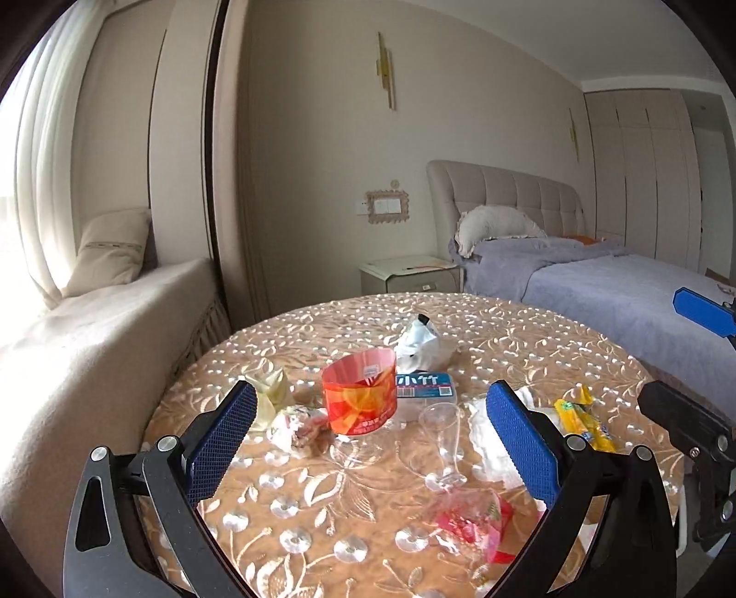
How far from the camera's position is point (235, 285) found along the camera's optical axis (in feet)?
3.165

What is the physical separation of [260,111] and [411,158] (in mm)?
942

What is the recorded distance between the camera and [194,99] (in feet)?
2.420

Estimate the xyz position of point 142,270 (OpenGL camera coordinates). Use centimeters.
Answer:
(-93.9, 15.4, -88.5)

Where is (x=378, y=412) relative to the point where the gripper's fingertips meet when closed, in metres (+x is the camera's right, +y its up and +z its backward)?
(0.007, -0.048, -0.084)

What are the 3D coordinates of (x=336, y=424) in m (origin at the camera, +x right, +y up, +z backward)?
(-0.027, -0.093, -0.212)

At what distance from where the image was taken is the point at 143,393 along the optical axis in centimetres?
28.7

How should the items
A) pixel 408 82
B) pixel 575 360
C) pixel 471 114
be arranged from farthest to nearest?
pixel 471 114 > pixel 408 82 > pixel 575 360

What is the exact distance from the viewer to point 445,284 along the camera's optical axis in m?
1.478

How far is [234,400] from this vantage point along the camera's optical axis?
91 millimetres

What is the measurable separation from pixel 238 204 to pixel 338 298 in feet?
2.916

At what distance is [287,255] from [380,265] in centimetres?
51.6

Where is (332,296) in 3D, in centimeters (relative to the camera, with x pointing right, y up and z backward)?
(-22.0, 6.5, -165.1)

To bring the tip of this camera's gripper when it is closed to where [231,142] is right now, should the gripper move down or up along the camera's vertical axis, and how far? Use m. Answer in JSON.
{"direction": "up", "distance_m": 0.629}

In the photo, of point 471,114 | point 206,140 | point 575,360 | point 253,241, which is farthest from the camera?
point 471,114

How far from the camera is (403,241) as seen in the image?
67.64 inches

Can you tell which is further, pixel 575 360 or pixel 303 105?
pixel 303 105

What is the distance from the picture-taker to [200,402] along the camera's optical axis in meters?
0.324

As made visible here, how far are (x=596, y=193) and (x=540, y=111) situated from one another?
138.5 cm

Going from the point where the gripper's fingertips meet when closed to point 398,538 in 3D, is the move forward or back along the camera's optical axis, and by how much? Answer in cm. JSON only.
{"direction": "forward", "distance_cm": 3.0}

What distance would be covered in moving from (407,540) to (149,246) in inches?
48.76

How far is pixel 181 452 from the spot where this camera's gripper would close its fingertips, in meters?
0.089

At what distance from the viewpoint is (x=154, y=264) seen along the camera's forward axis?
0.897m

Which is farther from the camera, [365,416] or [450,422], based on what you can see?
[450,422]

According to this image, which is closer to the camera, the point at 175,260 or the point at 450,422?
the point at 450,422

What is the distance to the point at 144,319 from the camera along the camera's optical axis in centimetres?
36.3

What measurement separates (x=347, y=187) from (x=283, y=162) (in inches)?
15.53
